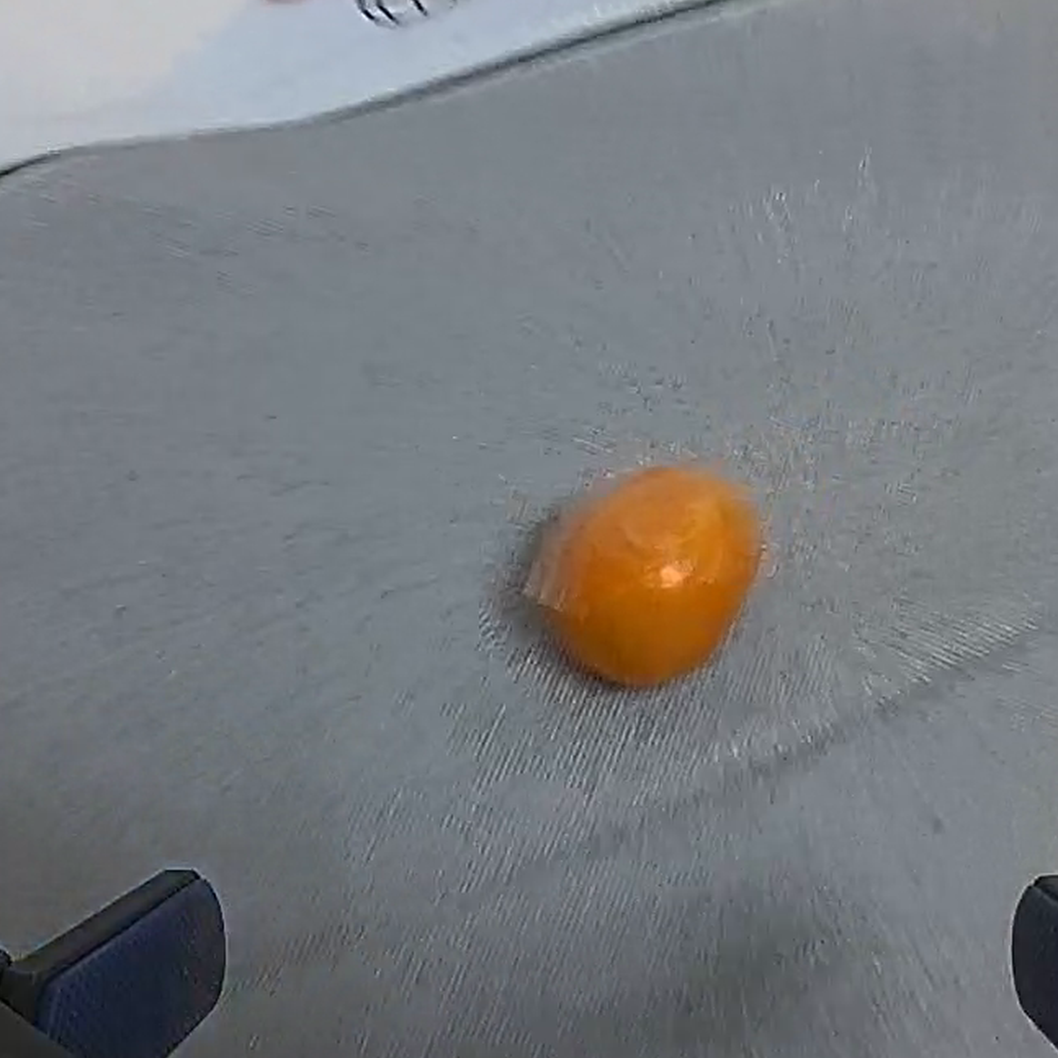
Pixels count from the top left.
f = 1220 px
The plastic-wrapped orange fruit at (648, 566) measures 4 cm across.
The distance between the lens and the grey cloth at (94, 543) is 23 cm.
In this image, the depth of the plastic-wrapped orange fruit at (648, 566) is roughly 21 cm.
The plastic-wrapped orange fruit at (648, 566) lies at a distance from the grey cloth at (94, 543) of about 11 cm.
